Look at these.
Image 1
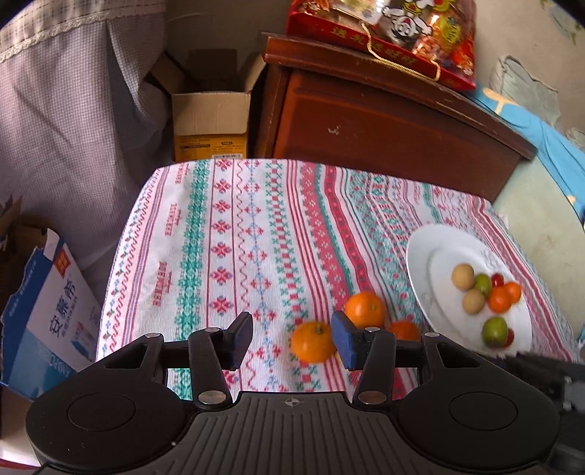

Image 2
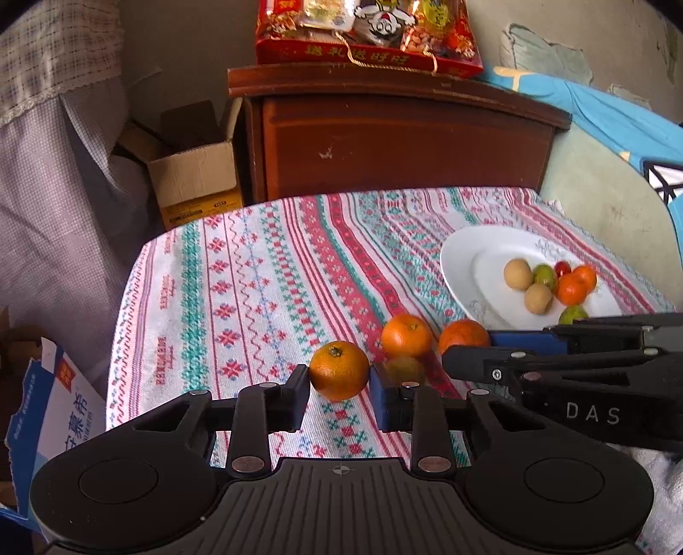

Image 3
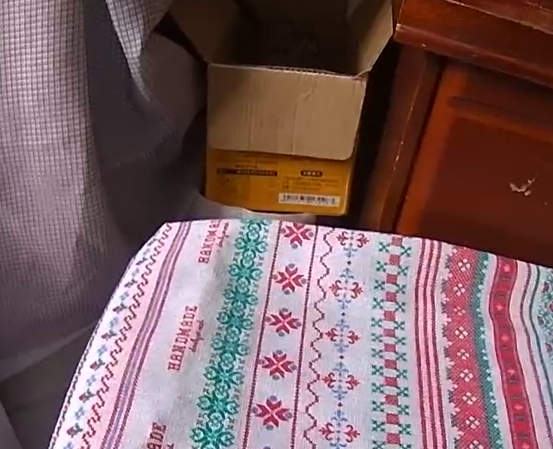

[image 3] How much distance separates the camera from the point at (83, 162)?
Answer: 39.1 centimetres.
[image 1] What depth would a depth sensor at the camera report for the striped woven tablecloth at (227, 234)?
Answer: 25.0 centimetres.
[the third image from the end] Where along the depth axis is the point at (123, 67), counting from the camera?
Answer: 23.9 centimetres.
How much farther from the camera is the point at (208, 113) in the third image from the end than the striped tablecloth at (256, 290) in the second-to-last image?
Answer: 12.1 centimetres.
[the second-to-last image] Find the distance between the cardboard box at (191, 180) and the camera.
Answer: 38.7 centimetres.
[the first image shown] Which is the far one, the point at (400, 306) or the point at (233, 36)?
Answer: The point at (233, 36).
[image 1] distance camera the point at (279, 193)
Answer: 29.8 centimetres.
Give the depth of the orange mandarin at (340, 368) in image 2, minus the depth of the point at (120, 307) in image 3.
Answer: -15.0 centimetres.
